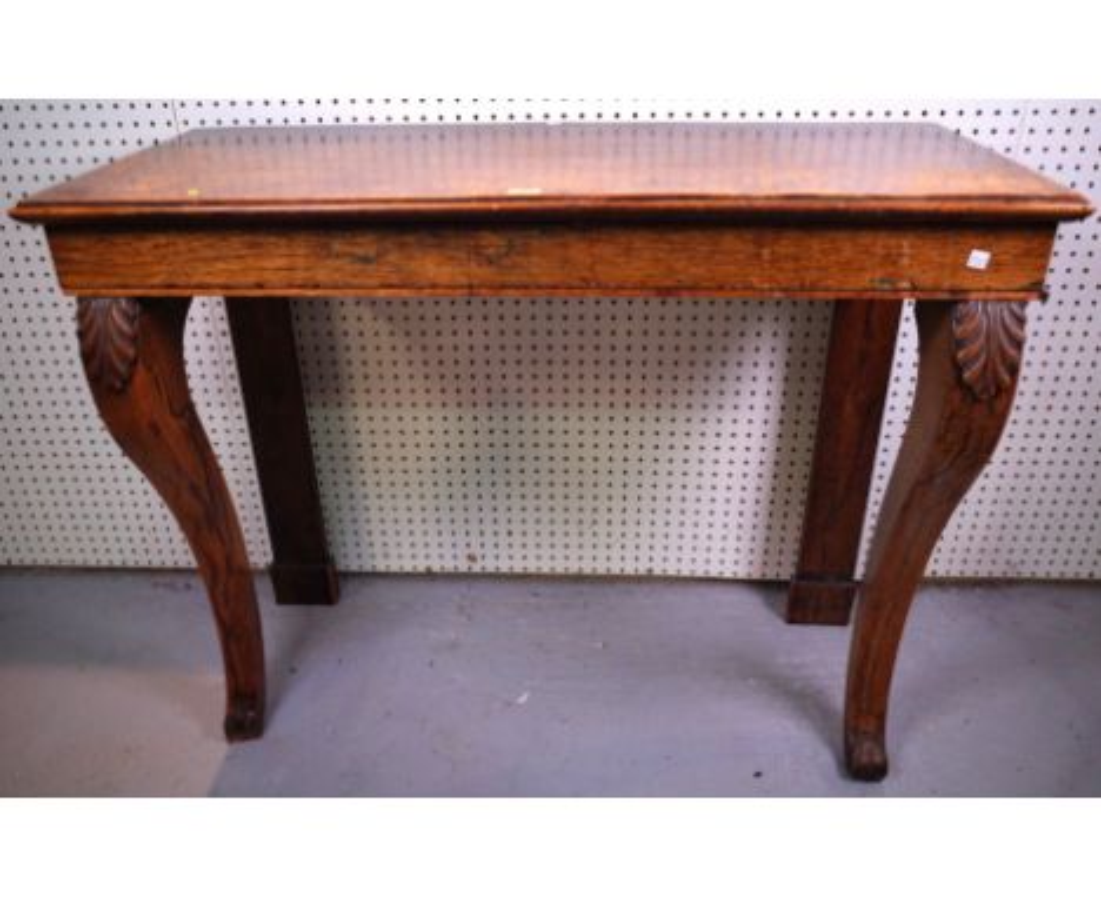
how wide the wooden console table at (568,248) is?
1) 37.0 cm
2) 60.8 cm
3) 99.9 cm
3
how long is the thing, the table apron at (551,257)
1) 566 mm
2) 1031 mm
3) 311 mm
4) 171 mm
2
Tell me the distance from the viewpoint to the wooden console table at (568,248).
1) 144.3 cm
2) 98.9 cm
1
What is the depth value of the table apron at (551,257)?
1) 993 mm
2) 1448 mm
2
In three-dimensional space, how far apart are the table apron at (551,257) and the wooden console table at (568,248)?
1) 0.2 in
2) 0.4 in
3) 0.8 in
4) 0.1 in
3
